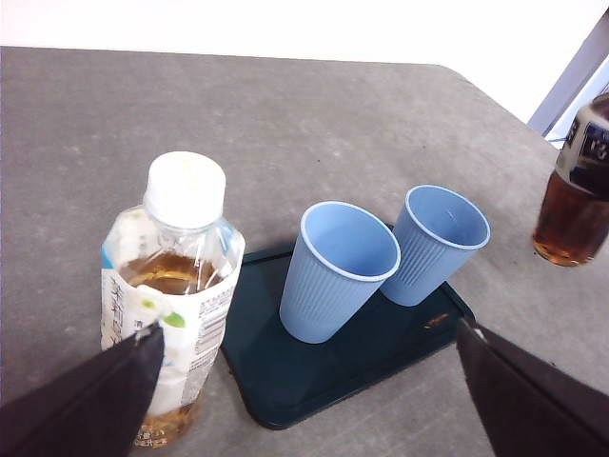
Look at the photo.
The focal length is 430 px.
Question: How far would I have to move to get from the surface at (324, 366) to the surface at (262, 327) in a straight line?
Answer: 6.4 cm

Question: how much further is the surface at (183, 125) than the surface at (18, 168) from the cam
Answer: 13.5 cm

Question: What's the depth of the surface at (115, 26) in this frame?
Answer: 61.8 cm

Question: So how far away from us is the surface at (262, 327) in this picture?
Answer: 38.2 cm

Question: I'm trying to tell which is farther from the camera, the surface at (321, 124) or the surface at (514, 423).
Answer: the surface at (321, 124)

Question: distance from camera to the surface at (324, 366)?
Answer: 37.3 cm

Question: how far is it the surface at (514, 423) to the surface at (115, 26)
Answer: 69.9 cm

